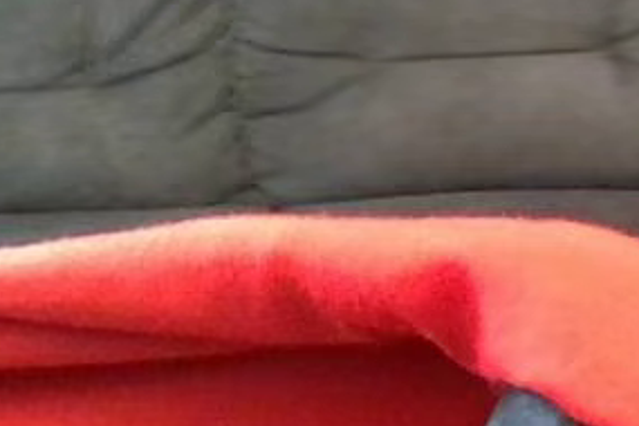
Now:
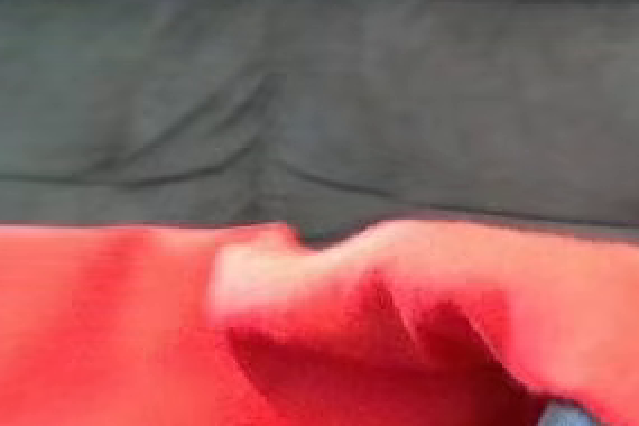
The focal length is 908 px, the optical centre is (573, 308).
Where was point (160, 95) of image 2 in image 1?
out of view
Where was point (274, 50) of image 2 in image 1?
out of view
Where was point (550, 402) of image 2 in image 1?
on the gripper
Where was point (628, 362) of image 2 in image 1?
moved
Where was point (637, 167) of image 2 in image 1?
out of view
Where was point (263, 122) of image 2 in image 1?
[225, 4]
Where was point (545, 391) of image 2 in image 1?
on the gripper
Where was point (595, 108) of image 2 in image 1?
out of view
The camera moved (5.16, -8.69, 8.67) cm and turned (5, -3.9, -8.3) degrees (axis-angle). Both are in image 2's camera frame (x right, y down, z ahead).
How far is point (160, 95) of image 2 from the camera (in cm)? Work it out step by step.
In image 1: out of view, so can't triangulate
Depth: about 85.0 cm
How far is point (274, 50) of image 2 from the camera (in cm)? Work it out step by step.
In image 1: out of view, so can't triangulate
Depth: about 83.2 cm
